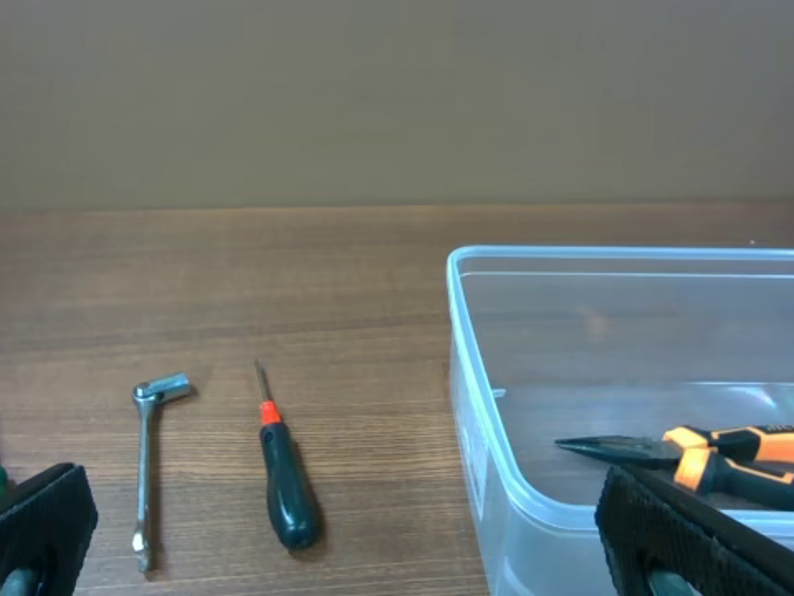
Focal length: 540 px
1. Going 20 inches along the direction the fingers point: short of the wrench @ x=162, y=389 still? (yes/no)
no
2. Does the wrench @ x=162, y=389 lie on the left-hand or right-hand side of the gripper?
left
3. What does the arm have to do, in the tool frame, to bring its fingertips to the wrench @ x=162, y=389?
4.8 inches left / 5.3 inches down / 8.5 inches forward
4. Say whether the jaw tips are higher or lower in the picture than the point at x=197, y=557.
higher
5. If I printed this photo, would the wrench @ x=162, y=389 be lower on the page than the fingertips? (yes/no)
no
